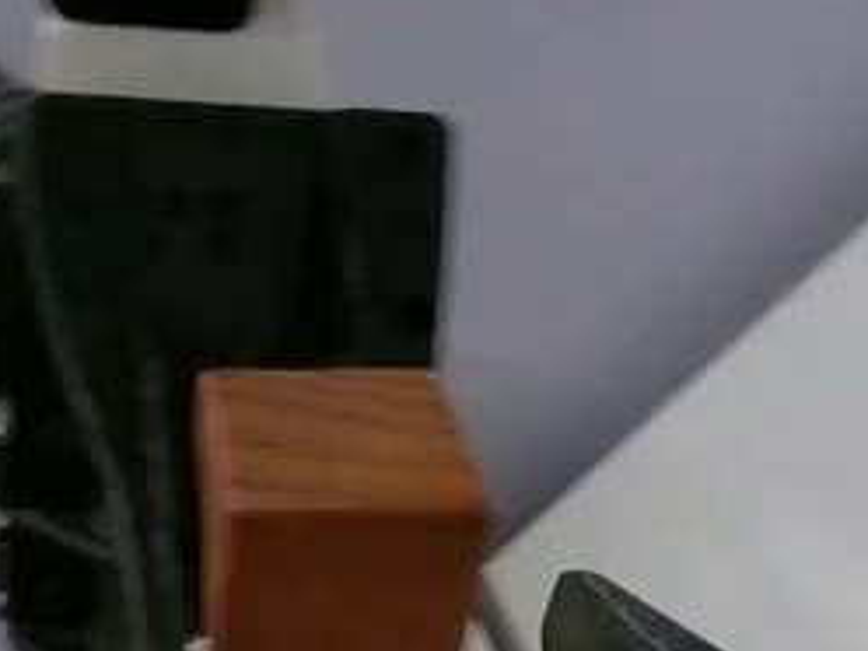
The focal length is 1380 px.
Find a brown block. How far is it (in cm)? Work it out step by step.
Location: (337, 488)
Edges: (203, 620), (462, 625)
Size in the image = sqrt((462 - 203)^2 + (625 - 620)^2) = 259 px
Actual size ≈ 3.0 cm
Distance from the camera = focal length * actual size / size in the image = 1380 * 3.0 / 259 = 16.0 cm
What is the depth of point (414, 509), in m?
0.148
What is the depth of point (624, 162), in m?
0.808
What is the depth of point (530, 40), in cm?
78.4
